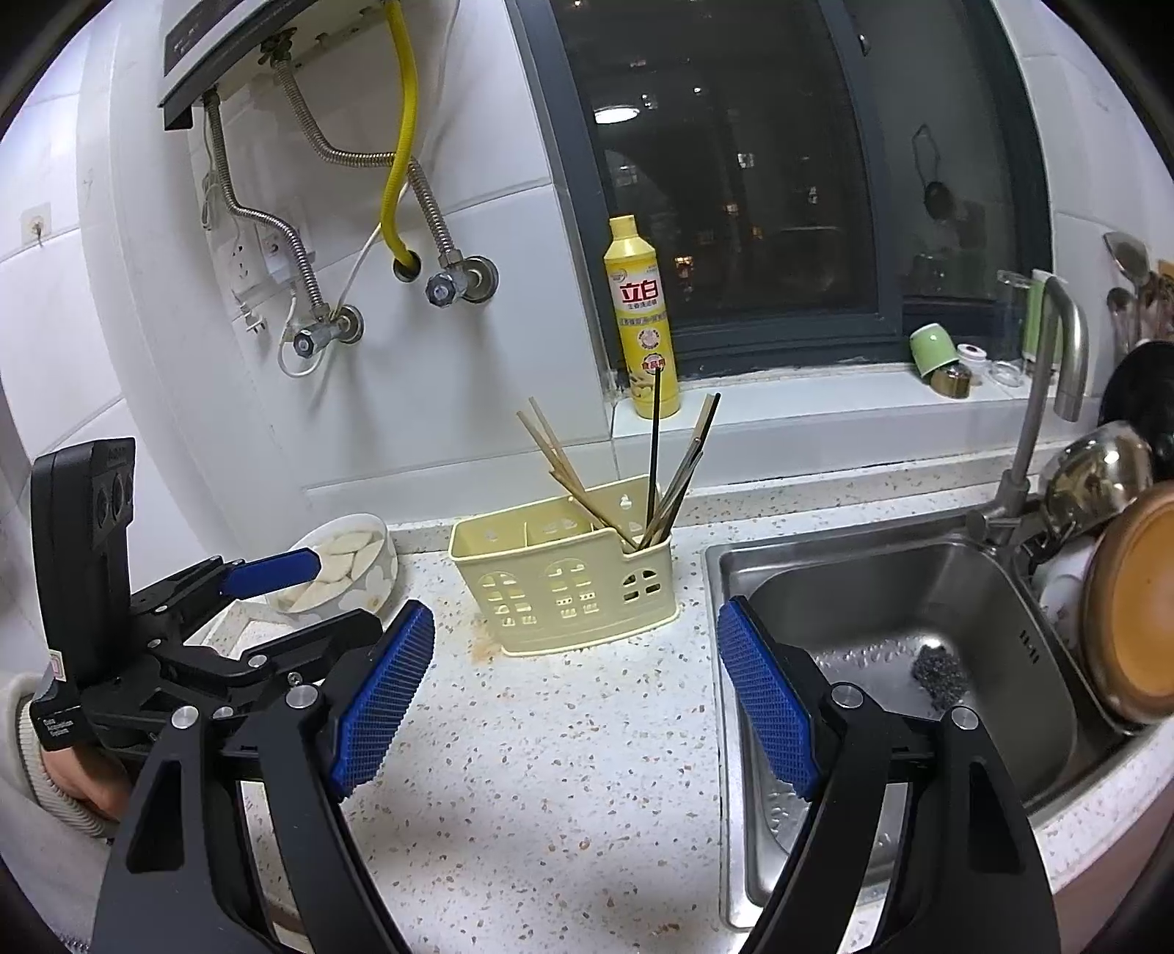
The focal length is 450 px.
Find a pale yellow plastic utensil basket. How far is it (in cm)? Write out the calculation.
Position in the image: (556, 584)
Edges: (474, 596), (670, 547)
Size in the image = sqrt((670 - 474)^2 + (596 - 547)^2) = 202 px
Actual size: about 18.5 cm
Distance = focal length * actual size / size in the image = 450 * 18.5 / 202 = 41.2 cm
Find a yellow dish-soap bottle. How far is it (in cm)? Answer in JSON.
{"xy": [633, 276], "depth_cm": 44.4}
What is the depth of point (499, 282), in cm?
43.9
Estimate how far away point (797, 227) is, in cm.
46.3
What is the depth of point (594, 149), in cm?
44.0
